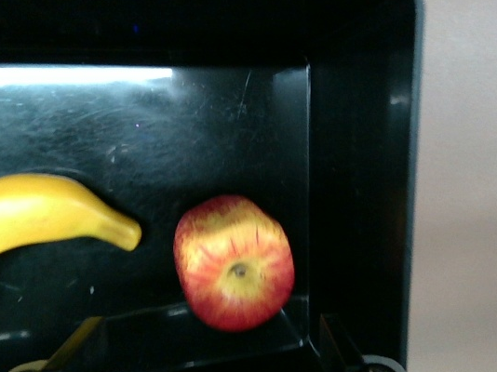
Relative to the jaws, the side-to-side position of the banana is 10.5 centimetres to the left.
Relative to the jaws, the side-to-side position of the apple is 0.7 centimetres to the right.
In the pointing direction, the distance still to close between the jaws and the banana is 2.7 centimetres.
From the wrist cam's viewpoint, getting the tool on the apple means going up.
